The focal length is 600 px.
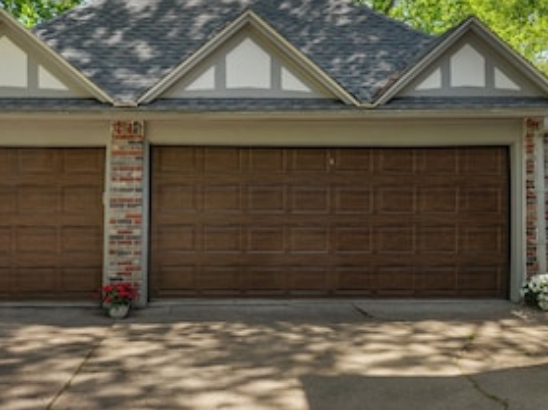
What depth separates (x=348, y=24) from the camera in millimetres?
11047

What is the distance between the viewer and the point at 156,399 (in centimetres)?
485

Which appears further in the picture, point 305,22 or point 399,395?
point 305,22

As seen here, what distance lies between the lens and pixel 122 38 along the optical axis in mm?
10116

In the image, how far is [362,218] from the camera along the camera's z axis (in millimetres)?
8963

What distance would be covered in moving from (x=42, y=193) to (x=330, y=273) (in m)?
4.35

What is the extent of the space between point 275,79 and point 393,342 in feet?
13.3

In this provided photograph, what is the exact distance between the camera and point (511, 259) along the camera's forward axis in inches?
359

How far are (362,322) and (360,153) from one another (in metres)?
2.56

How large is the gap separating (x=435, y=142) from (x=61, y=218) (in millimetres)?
5521

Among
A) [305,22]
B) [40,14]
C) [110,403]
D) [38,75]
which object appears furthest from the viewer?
[40,14]

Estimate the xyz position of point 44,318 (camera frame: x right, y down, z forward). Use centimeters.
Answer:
(-297, 146, 764)

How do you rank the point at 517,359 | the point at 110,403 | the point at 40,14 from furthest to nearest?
1. the point at 40,14
2. the point at 517,359
3. the point at 110,403

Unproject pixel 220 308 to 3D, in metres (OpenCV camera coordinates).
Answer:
(-0.75, 1.41, 8.33)

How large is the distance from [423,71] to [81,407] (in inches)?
256

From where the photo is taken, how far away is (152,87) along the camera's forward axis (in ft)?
28.0

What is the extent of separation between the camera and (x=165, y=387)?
5134 mm

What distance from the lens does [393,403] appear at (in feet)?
16.1

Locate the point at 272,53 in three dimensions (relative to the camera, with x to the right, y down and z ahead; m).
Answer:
(-0.05, -2.22, 8.73)

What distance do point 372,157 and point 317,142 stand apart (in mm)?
864

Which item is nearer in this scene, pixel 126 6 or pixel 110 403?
pixel 110 403

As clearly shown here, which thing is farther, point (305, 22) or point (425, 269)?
point (305, 22)

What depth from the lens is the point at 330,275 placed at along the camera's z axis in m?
8.97
